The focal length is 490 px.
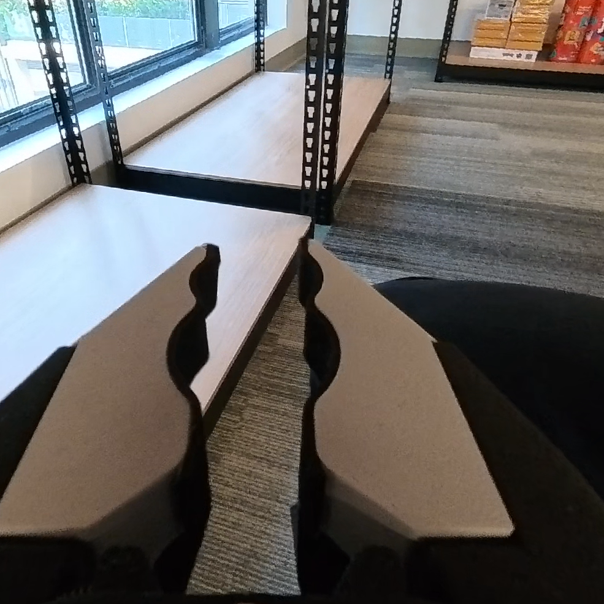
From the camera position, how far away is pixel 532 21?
7.865ft

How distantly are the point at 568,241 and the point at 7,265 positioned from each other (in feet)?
4.057

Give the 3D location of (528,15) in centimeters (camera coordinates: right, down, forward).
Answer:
(105.4, -135.1, 239.1)

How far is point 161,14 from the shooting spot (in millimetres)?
1684

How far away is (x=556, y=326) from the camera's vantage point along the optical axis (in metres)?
0.292

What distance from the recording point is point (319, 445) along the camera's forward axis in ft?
0.248

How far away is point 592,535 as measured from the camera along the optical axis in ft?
0.219

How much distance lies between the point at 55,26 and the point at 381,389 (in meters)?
1.204

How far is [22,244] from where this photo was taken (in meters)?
0.956

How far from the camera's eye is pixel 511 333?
296 millimetres

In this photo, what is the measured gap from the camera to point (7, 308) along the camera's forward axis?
0.786 metres

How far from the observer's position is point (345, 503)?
2.74 inches

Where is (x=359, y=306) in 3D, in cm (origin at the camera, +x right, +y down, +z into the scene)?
(1.2, 0.1, 10.6)

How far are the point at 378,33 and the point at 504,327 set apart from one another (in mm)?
3157

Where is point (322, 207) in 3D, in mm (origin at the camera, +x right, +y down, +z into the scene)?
(46, -236, 1230)
